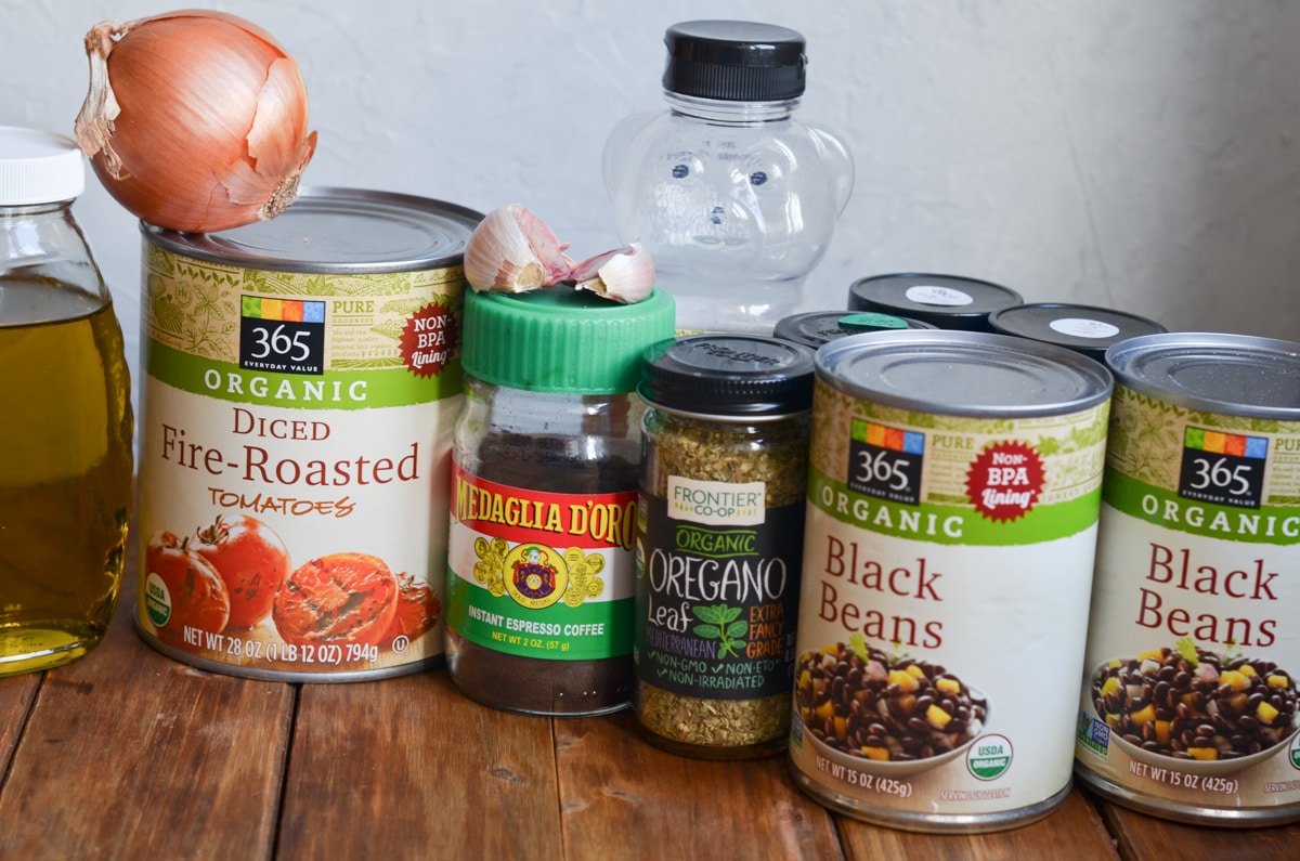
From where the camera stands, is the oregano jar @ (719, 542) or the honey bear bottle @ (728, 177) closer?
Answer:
oregano jar
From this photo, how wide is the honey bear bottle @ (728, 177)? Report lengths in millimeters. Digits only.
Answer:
81
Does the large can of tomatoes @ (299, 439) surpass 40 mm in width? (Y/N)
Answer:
Y.
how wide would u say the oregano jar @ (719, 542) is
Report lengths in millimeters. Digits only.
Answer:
45
